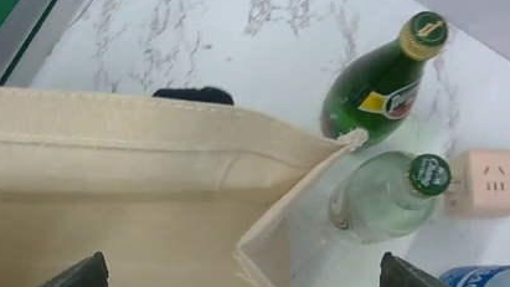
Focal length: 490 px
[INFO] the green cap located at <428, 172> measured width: 2.6 centimeters
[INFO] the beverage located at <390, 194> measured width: 6.3 centimeters
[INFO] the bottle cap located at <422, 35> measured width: 2.8 centimeters
